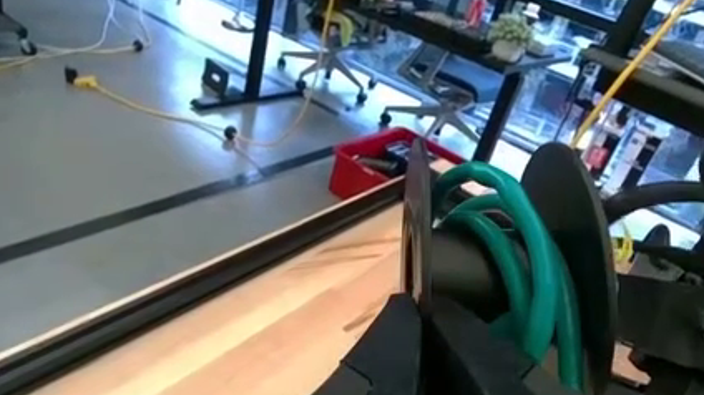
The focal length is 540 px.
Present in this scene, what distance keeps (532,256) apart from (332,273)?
446mm

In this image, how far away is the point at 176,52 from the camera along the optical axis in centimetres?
365.3

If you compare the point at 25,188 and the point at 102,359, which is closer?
the point at 102,359

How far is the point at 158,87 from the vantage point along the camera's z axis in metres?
3.083

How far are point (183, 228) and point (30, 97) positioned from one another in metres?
1.228

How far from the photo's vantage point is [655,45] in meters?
0.962

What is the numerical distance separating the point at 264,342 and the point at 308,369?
0.143 feet

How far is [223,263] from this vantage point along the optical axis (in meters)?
0.492

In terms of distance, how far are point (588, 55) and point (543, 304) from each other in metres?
1.003

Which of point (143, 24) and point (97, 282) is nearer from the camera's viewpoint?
point (97, 282)

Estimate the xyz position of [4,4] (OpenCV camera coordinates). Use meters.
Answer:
(-2.275, -1.258, 3.593)

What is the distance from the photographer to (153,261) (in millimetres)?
1788

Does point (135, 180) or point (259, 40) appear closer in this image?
point (135, 180)

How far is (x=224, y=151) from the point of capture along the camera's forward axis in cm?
262.0

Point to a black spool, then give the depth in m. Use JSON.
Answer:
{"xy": [523, 258], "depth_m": 0.120}

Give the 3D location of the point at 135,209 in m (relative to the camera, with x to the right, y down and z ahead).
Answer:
(-0.810, 0.050, 2.016)

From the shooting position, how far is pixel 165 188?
86.63 inches

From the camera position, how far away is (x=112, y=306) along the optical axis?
424 millimetres
